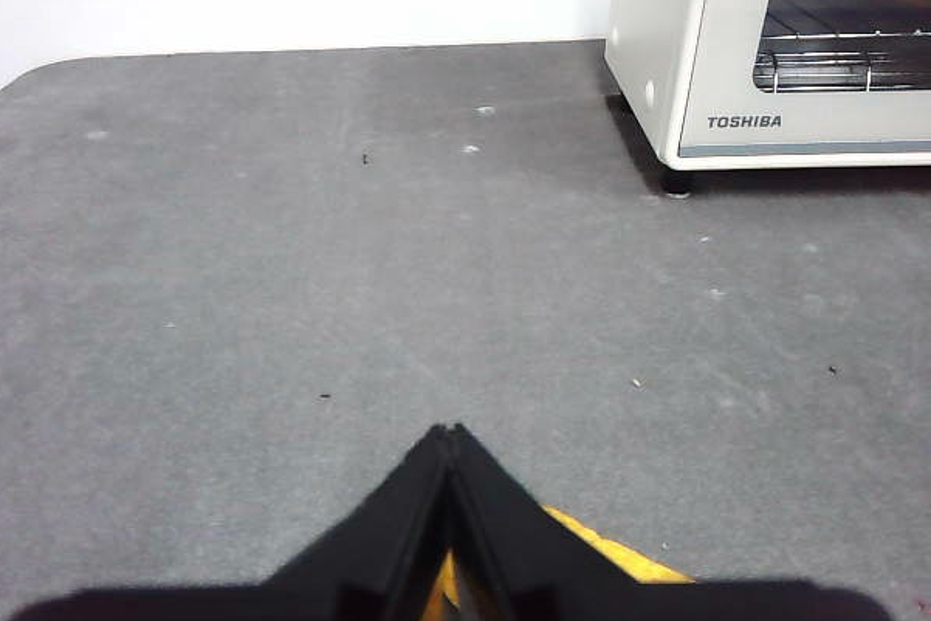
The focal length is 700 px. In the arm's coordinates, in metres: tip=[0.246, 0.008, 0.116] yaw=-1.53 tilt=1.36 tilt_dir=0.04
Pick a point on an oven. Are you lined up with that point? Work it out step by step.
Oven: pixel (807, 59)
Where the gripper would land if lowered vertically: below the picture
Offset right in the picture: about 0.195 m
Offset up in the picture: about 0.303 m
Picture right, in the arm's axes = (cos(yaw), sin(yaw)) = (cos(-1.53), sin(-1.53)) = (0.041, -0.999)
Picture up, in the arm's axes = (-sin(yaw), cos(yaw)) = (0.999, 0.041)
Move = offset right * picture right + offset up * picture up = 0.195 * (0.041, -0.999) + 0.303 * (0.999, 0.041) = (0.311, -0.182) m
New position = tip + move = (0.246, 0.008) + (0.311, -0.182) = (0.557, -0.174) m
Distance to move = sqrt(0.311^2 + (-0.182)^2) = 0.360 m
Lined up (within 0.02 m)? 0.360 >= 0.02, so no
